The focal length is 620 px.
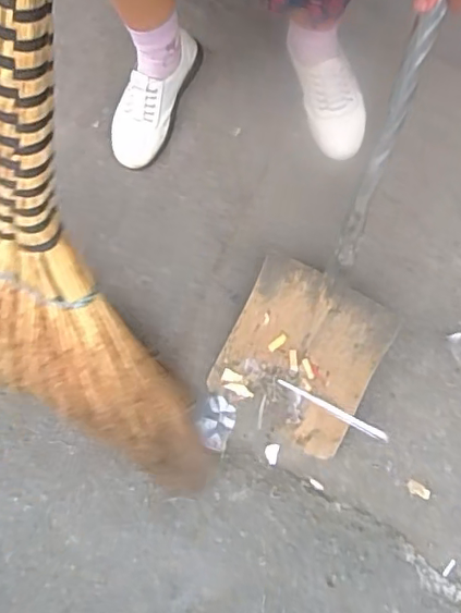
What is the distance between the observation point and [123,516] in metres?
0.850

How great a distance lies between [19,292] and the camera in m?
0.698

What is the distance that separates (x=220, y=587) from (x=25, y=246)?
1.655ft

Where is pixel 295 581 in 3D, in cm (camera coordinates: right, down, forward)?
(8.6, 35.7, 82.7)

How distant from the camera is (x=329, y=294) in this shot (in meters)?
0.824

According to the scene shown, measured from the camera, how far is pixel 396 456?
34.27 inches

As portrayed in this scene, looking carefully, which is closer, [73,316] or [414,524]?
[73,316]

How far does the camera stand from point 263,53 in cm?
95.4

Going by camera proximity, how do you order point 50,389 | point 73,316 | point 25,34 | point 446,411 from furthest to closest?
point 446,411
point 50,389
point 73,316
point 25,34

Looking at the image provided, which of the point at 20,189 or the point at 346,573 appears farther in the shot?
the point at 346,573

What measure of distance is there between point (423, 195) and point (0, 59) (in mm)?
626

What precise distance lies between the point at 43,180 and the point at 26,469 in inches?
18.14

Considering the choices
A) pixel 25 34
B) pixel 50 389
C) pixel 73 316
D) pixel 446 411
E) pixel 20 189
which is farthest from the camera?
pixel 446 411

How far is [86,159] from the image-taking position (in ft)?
3.231

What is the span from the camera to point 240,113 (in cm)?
96.8

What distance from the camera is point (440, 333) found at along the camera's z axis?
2.905ft

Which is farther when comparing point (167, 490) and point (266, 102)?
point (266, 102)

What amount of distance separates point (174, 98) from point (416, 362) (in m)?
0.544

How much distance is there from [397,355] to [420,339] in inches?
1.58

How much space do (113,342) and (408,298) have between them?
436 mm

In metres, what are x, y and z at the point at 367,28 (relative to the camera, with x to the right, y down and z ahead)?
(0.229, -0.465, 1.008)

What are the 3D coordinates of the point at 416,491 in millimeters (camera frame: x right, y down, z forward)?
(254, 251, 854)

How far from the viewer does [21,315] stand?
0.723 m
